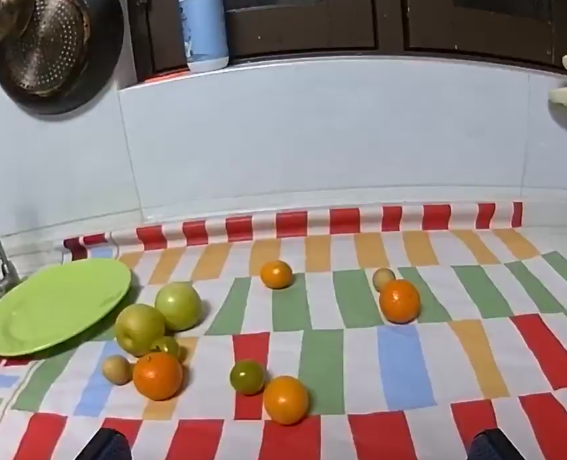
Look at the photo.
Operator: what depth is the spot at 480,34 at
A) 27.1 centimetres
B) 54.1 centimetres
C) 38.3 centimetres
Robot: B)
Operator: Is it the case that the spot at 392,172 lies farther from the camera than the spot at 122,332?
A) No
B) Yes
Robot: B)
Operator: Can you tell if the spot at 37,237 is closer to the camera than the spot at 10,50?
A) Yes
B) No
Robot: B)
Operator: How far apart are the spot at 408,18 and the spot at 392,172 in real space, point to point?
A) 8.1 centimetres
B) 24.5 centimetres
C) 16.9 centimetres
D) 11.7 centimetres
Robot: B)
Operator: Estimate how far from the lens the spot at 408,18 is.
A) 106.5 centimetres
B) 54.3 centimetres
Robot: B)
